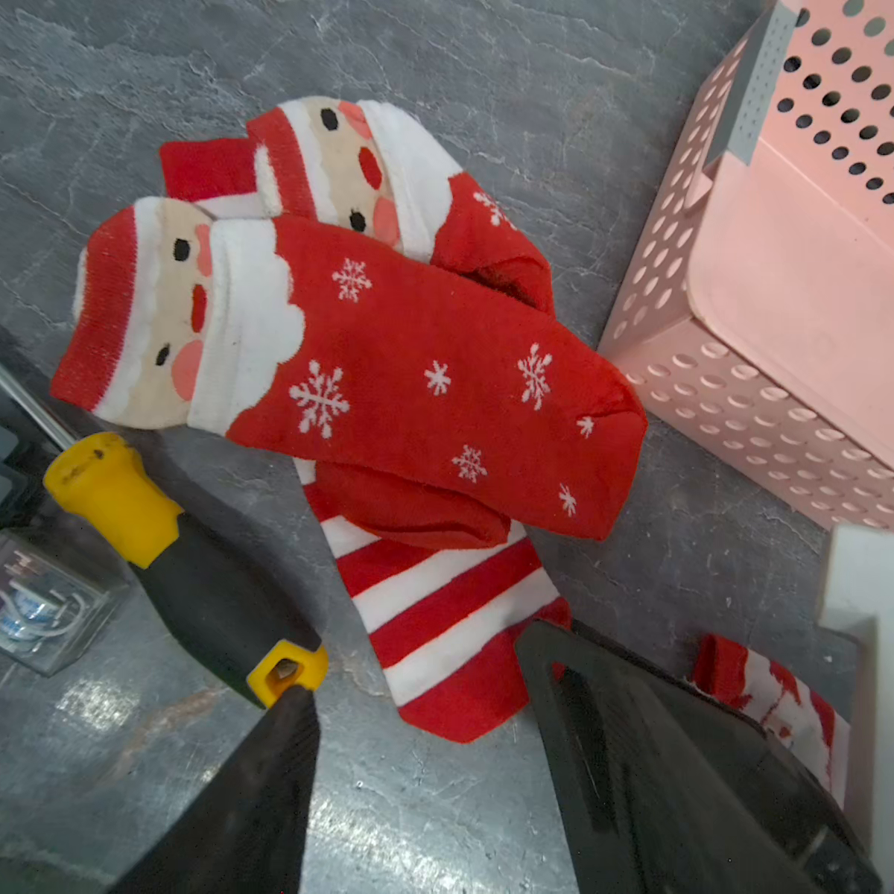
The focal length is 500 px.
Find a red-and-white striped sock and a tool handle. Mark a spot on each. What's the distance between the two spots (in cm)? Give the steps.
Red-and-white striped sock: at (448, 606), depth ≈ 20.2 cm
Tool handle: at (235, 619), depth ≈ 15.7 cm
Gap in the image plane ≈ 6.7 cm
Depth gap = 20.2 - 15.7 = 4.5 cm
Distance = √(gap in the image plane² + depth gap²) = √(6.7² + 4.5²) = 8.1 cm
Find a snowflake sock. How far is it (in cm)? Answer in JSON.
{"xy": [319, 364], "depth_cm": 17.6}
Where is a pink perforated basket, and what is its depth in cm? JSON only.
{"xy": [890, 290], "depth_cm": 31.9}
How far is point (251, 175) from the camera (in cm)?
19.0
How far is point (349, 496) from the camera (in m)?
0.19
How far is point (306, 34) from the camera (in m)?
0.23
